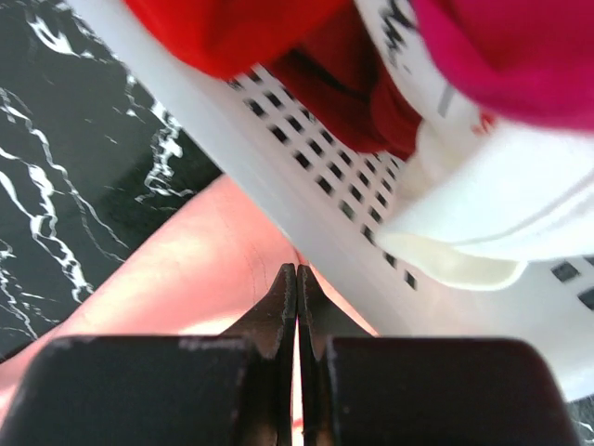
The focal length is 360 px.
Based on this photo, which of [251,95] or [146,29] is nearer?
[146,29]

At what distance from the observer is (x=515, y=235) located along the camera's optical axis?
0.255ft

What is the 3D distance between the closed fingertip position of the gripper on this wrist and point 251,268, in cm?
8.4

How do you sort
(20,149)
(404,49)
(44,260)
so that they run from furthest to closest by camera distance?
(44,260)
(20,149)
(404,49)

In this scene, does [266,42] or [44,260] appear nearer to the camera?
[266,42]

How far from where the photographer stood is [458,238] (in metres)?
0.089

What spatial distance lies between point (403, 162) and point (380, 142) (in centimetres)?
3.1

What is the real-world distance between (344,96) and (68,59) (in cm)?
17.4

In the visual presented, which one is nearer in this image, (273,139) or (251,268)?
(273,139)

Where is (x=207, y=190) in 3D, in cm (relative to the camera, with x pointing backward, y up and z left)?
(-21.9, 2.2, 5.6)

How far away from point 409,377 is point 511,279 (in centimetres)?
10.4

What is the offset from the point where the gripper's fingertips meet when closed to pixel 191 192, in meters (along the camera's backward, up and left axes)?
(-0.073, 0.040, 0.065)

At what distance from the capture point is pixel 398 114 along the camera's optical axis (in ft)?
0.395

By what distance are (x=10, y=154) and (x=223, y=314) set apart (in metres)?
0.174

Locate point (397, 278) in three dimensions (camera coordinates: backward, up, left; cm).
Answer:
(-11.4, -1.6, -3.0)

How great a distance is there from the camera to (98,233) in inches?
9.61

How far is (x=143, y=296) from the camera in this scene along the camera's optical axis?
0.237 metres

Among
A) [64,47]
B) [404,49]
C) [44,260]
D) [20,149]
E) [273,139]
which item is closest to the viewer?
[404,49]

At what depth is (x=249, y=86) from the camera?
110mm

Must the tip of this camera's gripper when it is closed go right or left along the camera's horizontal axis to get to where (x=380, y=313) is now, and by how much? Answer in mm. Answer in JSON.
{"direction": "right", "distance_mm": 26}

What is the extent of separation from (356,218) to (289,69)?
57 mm

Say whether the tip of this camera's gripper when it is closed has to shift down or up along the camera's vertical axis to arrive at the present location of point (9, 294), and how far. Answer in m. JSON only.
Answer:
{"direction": "down", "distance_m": 0.032}

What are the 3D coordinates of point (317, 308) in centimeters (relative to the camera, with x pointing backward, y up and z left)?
(-9.7, -2.2, -0.5)

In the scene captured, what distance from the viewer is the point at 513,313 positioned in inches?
4.81

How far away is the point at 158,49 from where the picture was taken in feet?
0.290

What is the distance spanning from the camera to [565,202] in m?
0.068

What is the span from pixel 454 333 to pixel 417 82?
0.079 m
